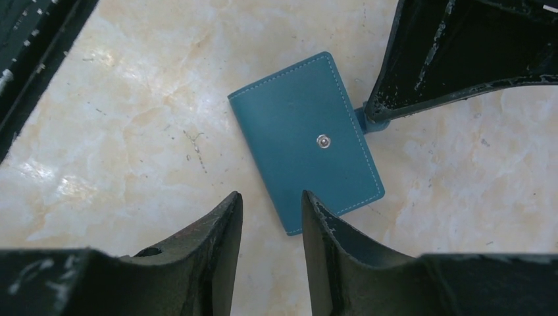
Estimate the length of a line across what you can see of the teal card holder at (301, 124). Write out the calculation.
True size ~ 10.3 cm
Edge pixels: (282, 70), (344, 212)
Apparent size = sqrt((344 - 282)**2 + (212 - 70)**2) = 155 px
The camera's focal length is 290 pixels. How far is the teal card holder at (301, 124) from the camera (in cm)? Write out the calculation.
Depth = focal length * true size / apparent size = 290 * 10.3 / 155 = 19.3 cm
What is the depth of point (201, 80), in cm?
19.3
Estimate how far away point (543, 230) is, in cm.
27.0
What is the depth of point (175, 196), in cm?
19.1
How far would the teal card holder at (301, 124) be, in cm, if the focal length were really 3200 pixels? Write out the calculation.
Depth = focal length * true size / apparent size = 3200 * 10.3 / 155 = 212.6 cm
